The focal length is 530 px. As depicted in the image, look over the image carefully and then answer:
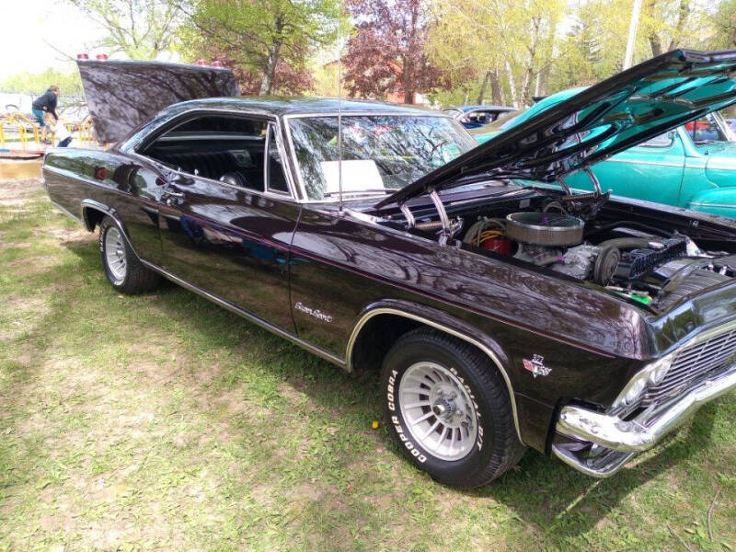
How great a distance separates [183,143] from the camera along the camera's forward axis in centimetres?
452

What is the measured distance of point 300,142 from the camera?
2.96 m

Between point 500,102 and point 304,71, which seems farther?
point 500,102

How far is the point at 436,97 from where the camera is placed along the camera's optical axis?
27234 mm

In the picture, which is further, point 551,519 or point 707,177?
point 707,177

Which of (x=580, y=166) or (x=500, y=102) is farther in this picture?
(x=500, y=102)

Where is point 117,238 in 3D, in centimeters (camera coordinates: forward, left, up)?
(438, 209, 31)

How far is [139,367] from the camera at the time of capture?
3361mm

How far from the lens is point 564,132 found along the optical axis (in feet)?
7.63

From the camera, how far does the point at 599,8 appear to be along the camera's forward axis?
53.2 ft

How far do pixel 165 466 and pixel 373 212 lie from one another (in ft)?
5.24

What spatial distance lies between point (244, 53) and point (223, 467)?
13.3 metres

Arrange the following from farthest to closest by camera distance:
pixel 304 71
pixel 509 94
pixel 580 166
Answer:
pixel 509 94 > pixel 304 71 > pixel 580 166

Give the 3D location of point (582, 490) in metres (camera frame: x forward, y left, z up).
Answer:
(2.40, -0.98, -0.98)

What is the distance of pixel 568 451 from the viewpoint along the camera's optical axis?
1908 mm

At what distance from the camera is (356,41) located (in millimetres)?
19703

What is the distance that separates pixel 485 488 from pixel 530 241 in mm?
1204

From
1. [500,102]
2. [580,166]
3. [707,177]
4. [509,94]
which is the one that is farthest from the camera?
[509,94]

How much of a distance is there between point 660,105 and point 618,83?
707 mm

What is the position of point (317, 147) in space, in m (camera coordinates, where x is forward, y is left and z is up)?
(2.99, 0.29, 0.73)

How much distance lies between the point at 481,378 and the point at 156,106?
509 cm

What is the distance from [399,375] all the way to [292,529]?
0.79 meters

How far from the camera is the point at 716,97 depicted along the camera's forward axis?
2.41 metres
